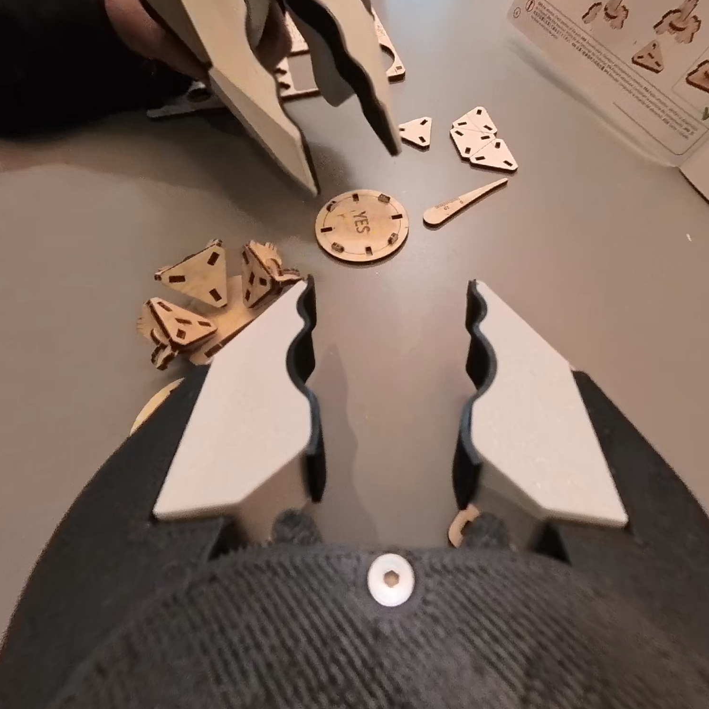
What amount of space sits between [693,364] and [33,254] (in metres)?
0.34

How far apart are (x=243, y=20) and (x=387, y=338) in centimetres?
15.3

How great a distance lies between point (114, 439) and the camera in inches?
7.12

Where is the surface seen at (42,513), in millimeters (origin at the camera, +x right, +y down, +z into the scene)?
(-121, 60, 173)

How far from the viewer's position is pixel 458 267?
19.5 centimetres

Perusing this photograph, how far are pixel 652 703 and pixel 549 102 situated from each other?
1.019 feet

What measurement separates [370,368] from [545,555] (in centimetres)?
12.0

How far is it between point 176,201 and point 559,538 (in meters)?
0.25

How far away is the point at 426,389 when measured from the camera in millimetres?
173

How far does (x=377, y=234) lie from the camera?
0.21 metres

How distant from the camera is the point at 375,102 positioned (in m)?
0.17

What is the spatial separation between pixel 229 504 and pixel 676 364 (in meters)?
0.19

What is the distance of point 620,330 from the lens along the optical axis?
0.562 ft

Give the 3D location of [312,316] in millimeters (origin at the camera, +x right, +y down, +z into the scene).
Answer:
(-13, -14, 131)

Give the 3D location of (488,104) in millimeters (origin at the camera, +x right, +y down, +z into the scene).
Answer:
(96, -178, 243)

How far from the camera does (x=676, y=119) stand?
0.19 meters

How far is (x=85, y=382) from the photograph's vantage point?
19.3 centimetres

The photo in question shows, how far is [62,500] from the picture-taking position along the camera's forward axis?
0.17 m
